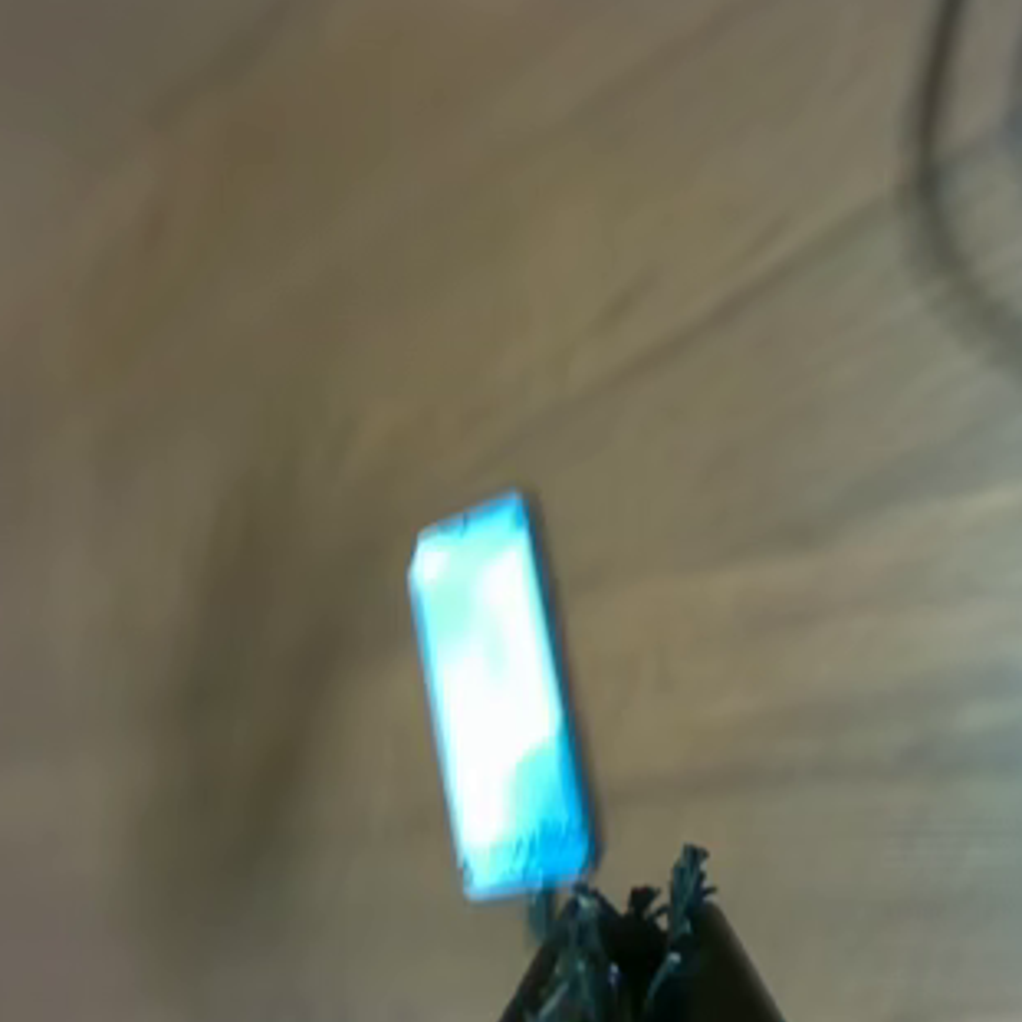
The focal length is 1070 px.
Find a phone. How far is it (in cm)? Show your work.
Location: (481, 596)
Edges: (463, 514), (534, 889)
Size in pixels = sqrt((534 - 463)**2 + (889 - 514)**2) = 382 px
Physical size ~ 16.5 cm
Distance = focal length * physical size / size in pixels = 1070 * 16.5 / 382 = 46.2 cm
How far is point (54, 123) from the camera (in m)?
0.657
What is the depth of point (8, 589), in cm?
76.7
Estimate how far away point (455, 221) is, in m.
0.503
